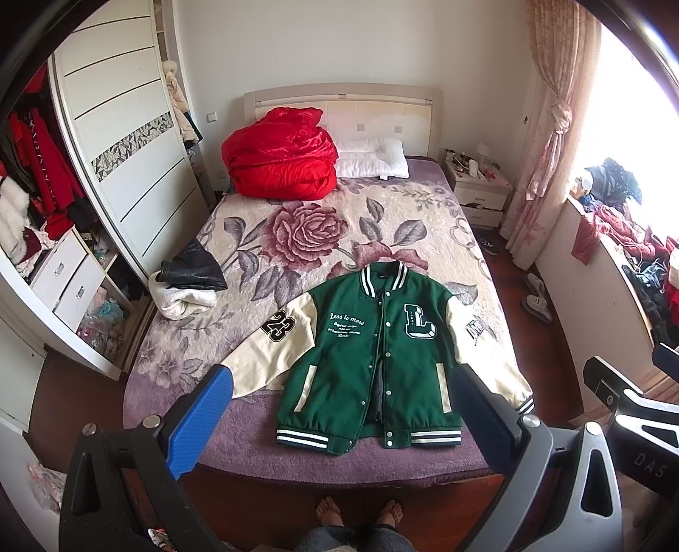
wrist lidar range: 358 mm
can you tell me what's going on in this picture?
a green and cream varsity jacket is laid out on a bed with a floral cover, with gripper jaws in front and clothes piled around the room.
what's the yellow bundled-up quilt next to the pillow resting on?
the bundled quilt is actually red, and it's resting on the bed.
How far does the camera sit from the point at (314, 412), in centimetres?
72.3 cm
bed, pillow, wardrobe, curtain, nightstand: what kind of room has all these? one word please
bedroom
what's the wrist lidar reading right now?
358 mm
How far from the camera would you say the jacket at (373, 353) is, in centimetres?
87.8 cm
